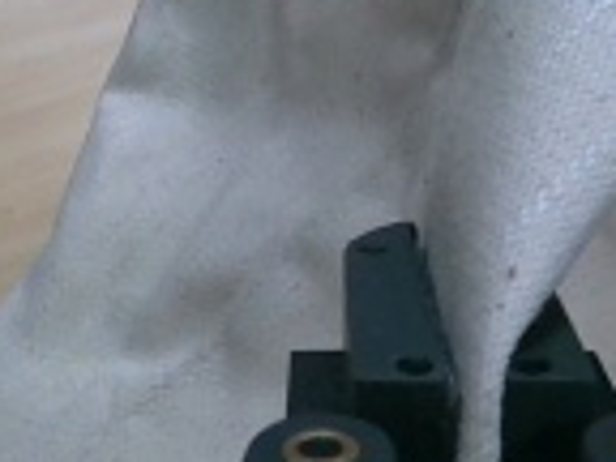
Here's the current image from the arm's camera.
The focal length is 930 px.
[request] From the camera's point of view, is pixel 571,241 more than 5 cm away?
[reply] Yes.
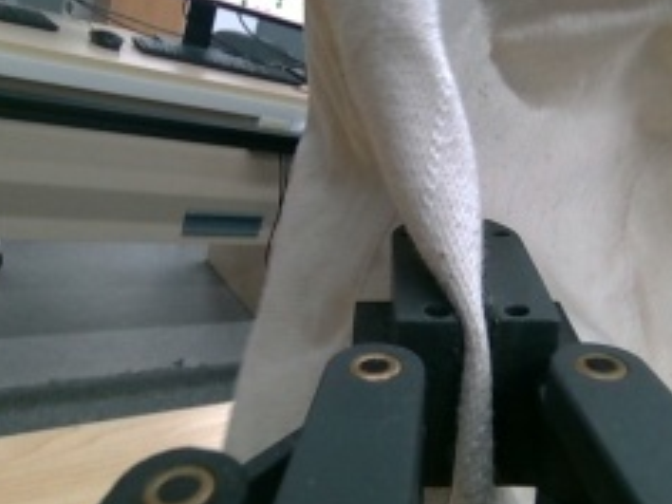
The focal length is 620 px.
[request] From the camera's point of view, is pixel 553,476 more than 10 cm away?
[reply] No.
